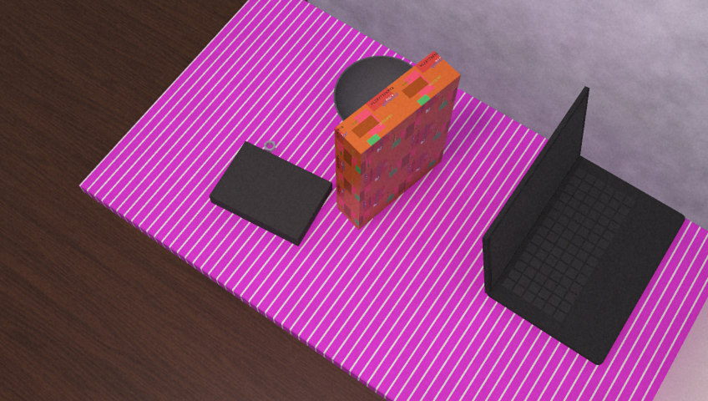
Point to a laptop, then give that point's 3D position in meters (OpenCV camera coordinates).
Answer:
[575, 244], at (0.372, 0.074, 1.408)

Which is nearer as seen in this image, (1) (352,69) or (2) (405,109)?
(2) (405,109)

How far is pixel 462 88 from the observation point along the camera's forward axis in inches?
70.99

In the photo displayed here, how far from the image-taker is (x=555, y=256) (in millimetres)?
1399

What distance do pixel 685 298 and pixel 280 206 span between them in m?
0.69

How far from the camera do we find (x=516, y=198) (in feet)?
4.08

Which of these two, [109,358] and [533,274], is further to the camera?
[109,358]

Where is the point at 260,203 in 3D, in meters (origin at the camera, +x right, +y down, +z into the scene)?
(-0.159, 0.005, 1.417)

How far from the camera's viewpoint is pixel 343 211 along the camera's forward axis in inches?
56.30

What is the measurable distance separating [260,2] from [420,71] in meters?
0.52

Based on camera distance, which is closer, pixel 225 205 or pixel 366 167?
pixel 366 167

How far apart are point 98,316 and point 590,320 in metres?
1.25

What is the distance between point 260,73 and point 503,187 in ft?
1.62

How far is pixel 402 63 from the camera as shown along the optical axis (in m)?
1.51

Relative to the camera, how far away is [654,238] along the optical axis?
1414mm

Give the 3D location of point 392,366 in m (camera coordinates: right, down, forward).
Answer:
(0.062, 0.263, 1.333)

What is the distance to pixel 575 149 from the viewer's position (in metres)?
1.43

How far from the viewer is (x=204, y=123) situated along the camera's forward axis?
1514 mm
